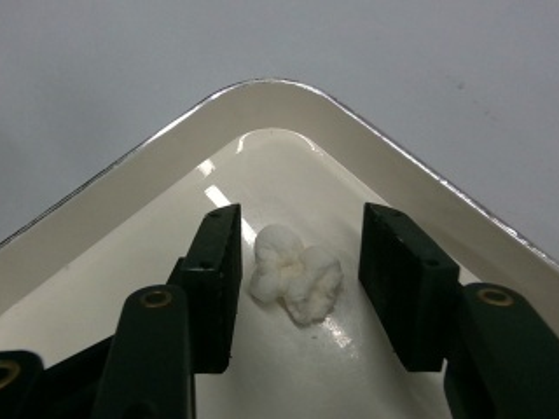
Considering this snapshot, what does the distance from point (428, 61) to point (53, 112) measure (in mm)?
156

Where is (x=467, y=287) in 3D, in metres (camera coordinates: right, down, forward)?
(0.033, 0.014, 0.068)

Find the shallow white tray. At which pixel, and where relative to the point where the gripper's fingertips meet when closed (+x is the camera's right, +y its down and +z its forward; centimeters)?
(117, 187), offset (-5.8, -1.3, 0.9)

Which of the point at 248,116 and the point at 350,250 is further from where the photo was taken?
the point at 248,116

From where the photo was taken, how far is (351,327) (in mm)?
106

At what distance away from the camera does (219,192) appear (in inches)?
5.13

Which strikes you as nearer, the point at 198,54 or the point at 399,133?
the point at 399,133

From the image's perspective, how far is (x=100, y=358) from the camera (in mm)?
62

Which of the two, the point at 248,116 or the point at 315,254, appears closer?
the point at 315,254

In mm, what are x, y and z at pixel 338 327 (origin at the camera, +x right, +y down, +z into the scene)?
(16, 33, 106)

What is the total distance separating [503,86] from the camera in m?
0.142

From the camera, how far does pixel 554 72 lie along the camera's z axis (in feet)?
0.469

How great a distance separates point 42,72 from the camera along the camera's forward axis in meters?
0.170

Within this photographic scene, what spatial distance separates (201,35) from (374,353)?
0.149 m

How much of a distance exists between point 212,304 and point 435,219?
7.2 centimetres

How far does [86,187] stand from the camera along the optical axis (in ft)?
0.379

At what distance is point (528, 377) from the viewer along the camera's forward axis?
0.161 feet

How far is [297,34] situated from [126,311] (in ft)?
0.470
